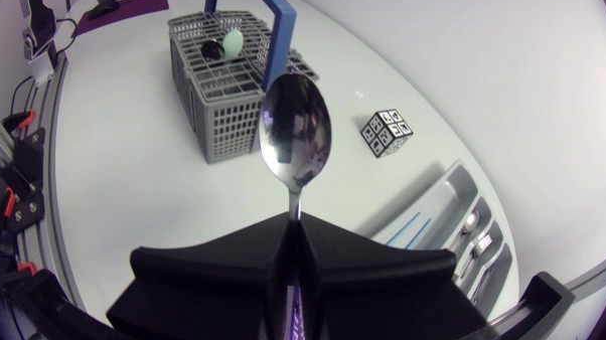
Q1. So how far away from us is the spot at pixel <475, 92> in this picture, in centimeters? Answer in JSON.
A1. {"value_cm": 48.2}

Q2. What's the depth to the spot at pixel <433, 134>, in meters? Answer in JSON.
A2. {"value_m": 0.516}

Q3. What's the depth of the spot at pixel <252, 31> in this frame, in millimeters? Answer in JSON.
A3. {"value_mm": 296}

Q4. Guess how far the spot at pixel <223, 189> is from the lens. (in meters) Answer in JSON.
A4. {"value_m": 0.285}

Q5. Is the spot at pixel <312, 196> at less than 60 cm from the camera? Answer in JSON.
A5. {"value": true}

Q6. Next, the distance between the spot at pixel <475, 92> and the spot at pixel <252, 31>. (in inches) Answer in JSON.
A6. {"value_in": 23.5}

